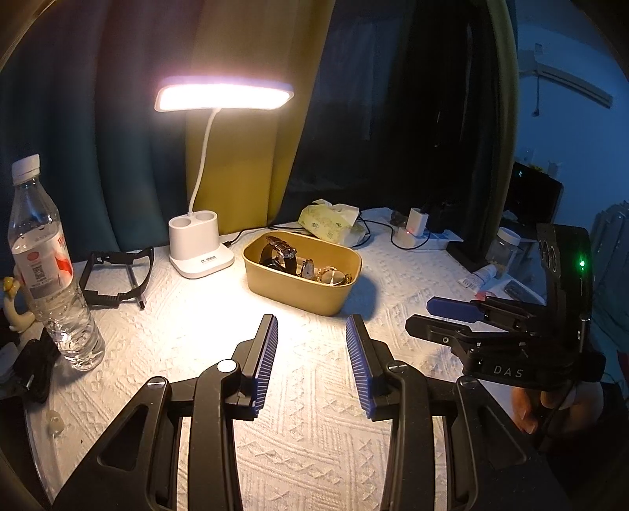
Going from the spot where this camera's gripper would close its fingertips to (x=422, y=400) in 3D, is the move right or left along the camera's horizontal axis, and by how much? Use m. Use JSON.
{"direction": "right", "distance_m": 0.034}

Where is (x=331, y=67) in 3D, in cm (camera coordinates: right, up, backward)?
(6.1, 57.3, -56.8)

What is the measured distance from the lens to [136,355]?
0.202m

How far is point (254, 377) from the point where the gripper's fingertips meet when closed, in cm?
5.9

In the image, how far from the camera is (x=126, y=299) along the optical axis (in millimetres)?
263

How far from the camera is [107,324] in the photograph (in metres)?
0.222

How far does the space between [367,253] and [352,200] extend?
296 millimetres

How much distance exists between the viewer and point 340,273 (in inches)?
14.61

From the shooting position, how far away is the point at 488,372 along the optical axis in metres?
0.106

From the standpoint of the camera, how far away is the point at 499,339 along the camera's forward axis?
0.122 m

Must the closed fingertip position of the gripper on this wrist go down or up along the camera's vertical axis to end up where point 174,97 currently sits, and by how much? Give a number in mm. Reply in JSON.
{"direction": "up", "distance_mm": 180}

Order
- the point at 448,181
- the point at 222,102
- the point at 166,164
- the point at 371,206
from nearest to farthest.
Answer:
1. the point at 222,102
2. the point at 166,164
3. the point at 371,206
4. the point at 448,181

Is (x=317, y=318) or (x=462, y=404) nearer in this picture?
(x=462, y=404)

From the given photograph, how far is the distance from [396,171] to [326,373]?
874mm

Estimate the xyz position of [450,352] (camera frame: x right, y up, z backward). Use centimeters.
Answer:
(18.7, -12.9, -27.0)

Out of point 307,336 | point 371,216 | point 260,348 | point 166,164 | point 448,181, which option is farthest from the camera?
point 448,181

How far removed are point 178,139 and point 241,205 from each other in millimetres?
185

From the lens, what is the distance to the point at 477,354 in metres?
0.113

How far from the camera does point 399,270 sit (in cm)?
44.5

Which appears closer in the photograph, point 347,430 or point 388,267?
point 347,430

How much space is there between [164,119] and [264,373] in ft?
1.384

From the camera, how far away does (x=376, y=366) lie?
0.264 feet

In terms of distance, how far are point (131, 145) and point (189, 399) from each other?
40.4cm

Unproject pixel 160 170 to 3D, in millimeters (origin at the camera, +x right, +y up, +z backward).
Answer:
(-268, 154, -350)

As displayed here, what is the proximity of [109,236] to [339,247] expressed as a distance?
0.418m

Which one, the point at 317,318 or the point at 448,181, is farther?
the point at 448,181

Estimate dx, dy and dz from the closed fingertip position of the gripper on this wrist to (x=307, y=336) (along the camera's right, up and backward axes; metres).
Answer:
(-0.005, -0.062, -0.154)
